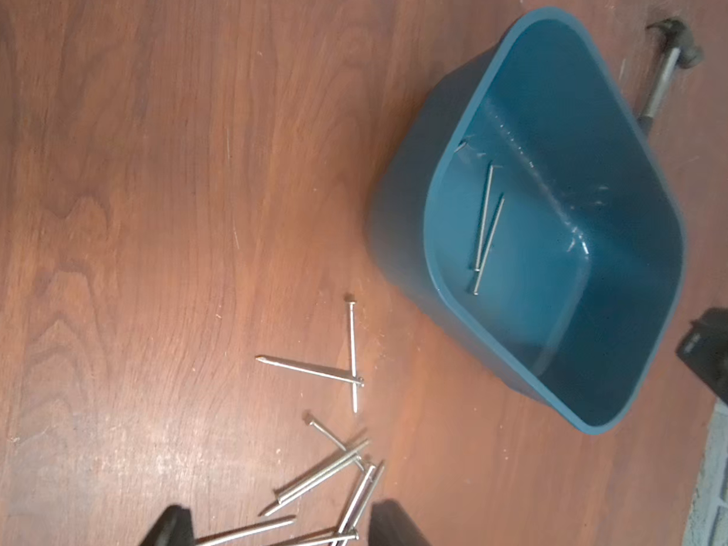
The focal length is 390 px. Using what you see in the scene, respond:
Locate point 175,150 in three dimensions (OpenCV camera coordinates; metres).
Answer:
(-0.095, -0.058, 0.185)

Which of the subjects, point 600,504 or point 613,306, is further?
point 600,504

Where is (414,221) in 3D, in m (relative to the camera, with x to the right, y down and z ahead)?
(0.023, -0.024, 0.205)

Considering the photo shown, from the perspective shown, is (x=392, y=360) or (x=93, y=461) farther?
(x=392, y=360)

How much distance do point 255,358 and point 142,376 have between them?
0.203ft

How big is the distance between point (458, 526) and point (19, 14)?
1.368ft

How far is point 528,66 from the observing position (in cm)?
26.9

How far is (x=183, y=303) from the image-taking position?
19.4 cm

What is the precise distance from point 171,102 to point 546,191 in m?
0.290

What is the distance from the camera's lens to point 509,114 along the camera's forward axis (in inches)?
12.10

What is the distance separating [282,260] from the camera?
0.225 metres

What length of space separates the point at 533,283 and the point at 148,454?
0.305m

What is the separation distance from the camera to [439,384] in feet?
1.015

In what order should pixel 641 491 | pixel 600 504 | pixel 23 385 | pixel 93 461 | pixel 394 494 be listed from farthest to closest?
pixel 641 491
pixel 600 504
pixel 394 494
pixel 93 461
pixel 23 385

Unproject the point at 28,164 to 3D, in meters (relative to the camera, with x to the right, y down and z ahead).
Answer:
(-0.147, -0.045, 0.149)

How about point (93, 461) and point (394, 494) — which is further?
point (394, 494)

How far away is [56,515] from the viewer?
0.166 m

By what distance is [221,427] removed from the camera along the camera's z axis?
0.213m

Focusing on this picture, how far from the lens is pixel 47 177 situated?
0.154 m

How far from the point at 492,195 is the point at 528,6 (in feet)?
0.429

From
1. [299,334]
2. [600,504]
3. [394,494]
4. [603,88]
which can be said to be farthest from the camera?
[600,504]

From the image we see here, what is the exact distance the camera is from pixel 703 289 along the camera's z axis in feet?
1.744

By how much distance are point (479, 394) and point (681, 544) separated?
0.472 metres
